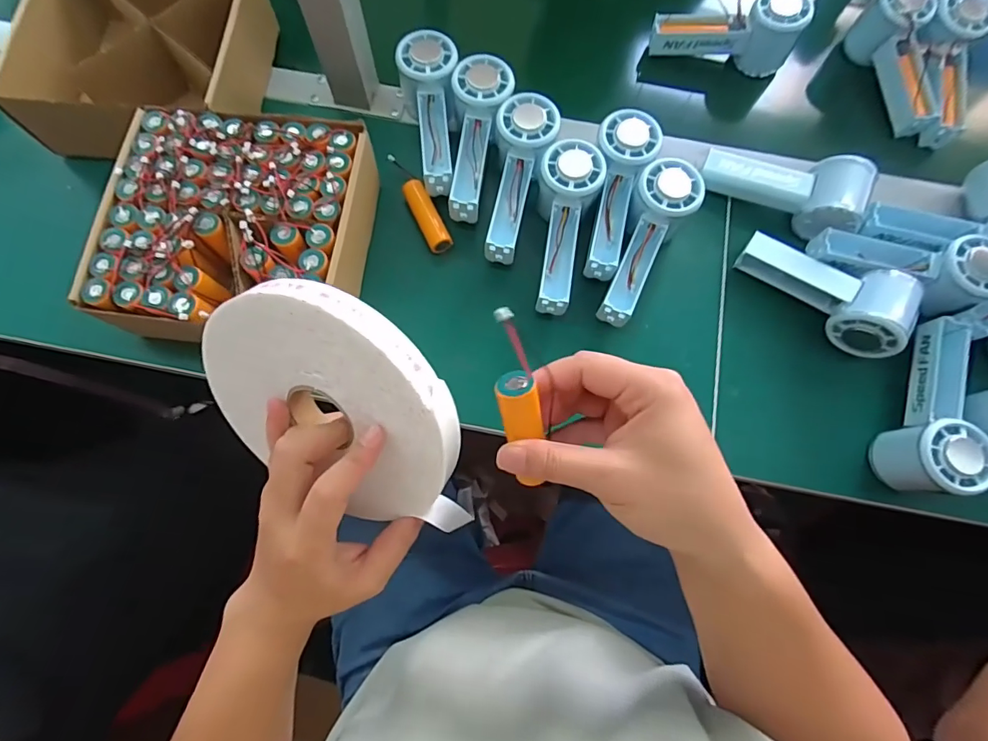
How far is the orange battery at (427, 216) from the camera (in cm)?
44.9
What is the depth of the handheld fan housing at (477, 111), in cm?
43.9
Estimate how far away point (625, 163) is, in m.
0.413
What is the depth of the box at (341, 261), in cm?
40.2
